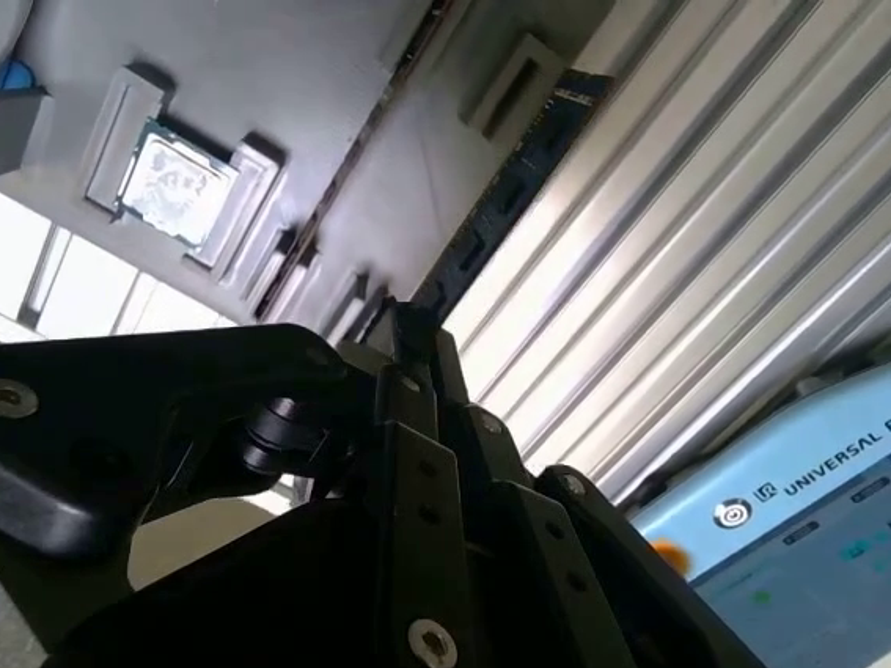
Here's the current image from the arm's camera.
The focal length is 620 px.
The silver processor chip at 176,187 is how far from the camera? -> 23.7 centimeters.
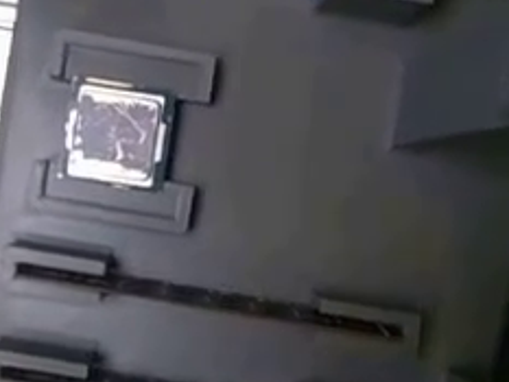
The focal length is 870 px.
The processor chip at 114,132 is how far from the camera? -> 30.4 centimeters.
